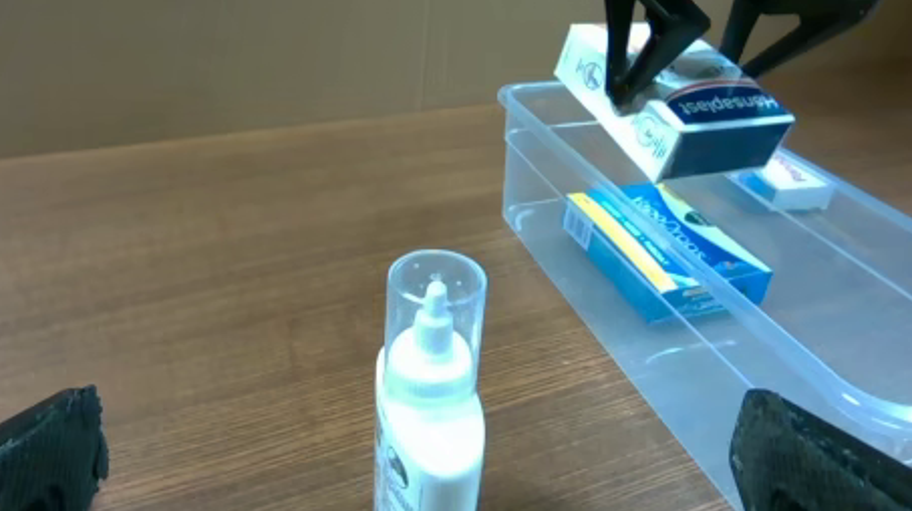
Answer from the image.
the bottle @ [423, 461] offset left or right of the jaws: 0.1cm to the right
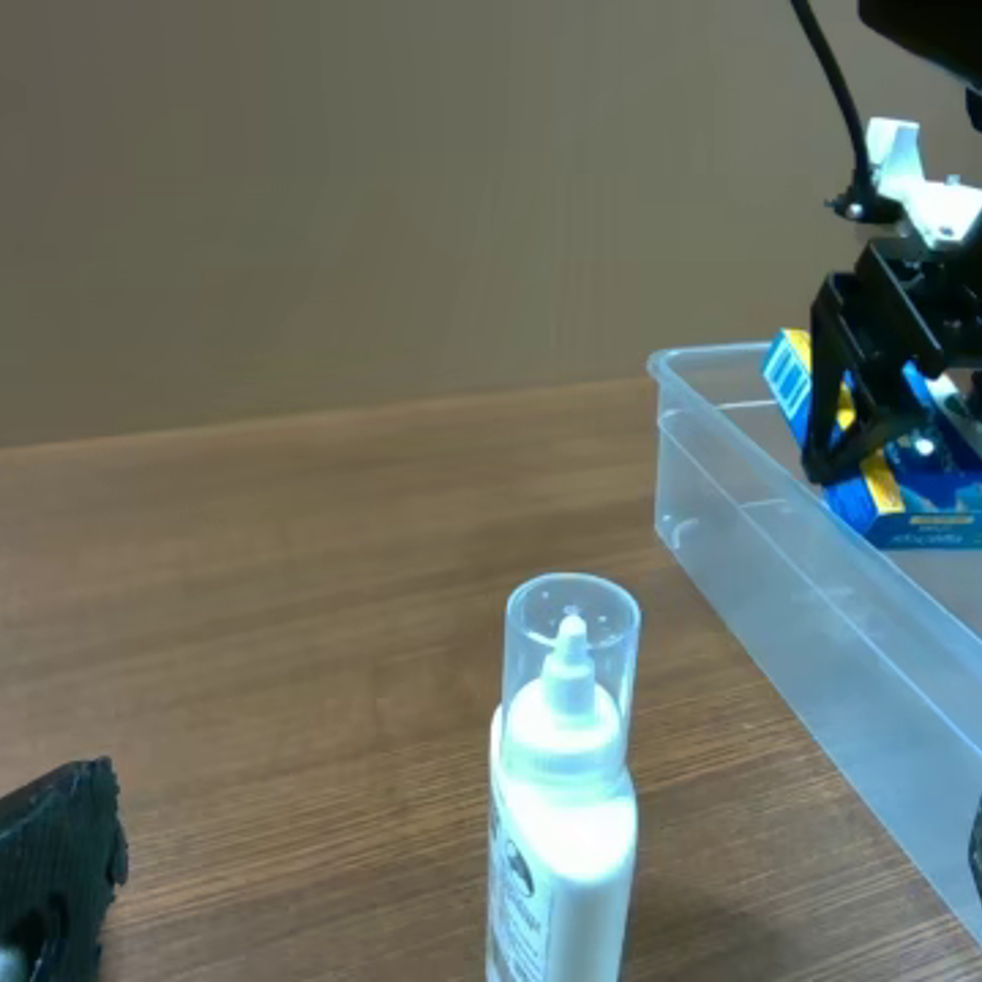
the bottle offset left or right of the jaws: 0.2cm to the right
